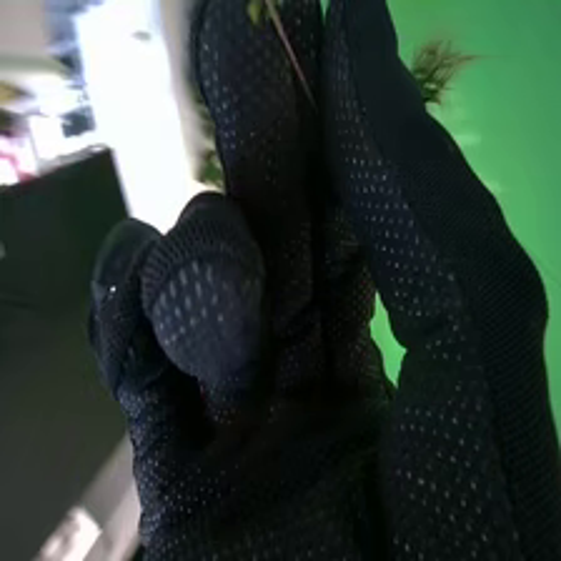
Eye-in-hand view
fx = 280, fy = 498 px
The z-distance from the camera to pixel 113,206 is 63 cm.
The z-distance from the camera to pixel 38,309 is 50 cm.
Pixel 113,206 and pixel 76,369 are 21 cm apart.
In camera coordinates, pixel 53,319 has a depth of 51 cm.
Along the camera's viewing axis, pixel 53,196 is 53 cm out.
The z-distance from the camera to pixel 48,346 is 50 cm.
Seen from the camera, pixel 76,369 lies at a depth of 53 cm.
